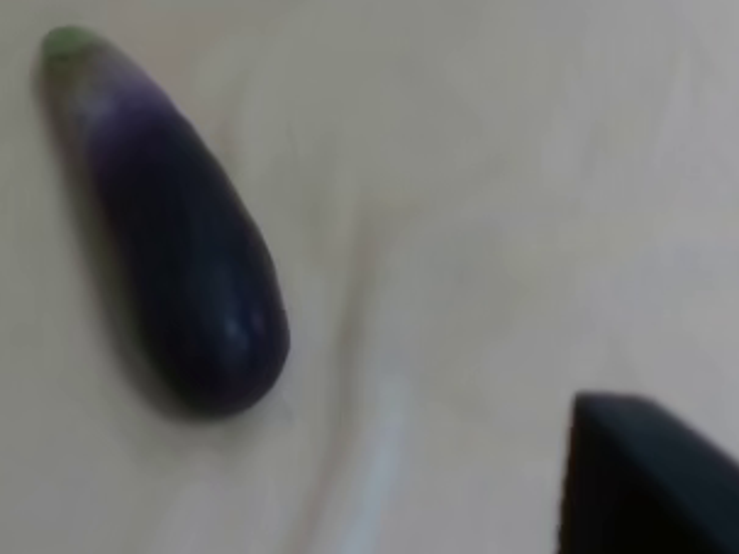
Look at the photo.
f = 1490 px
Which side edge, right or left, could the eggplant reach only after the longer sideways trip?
right
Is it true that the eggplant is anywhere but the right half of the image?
yes
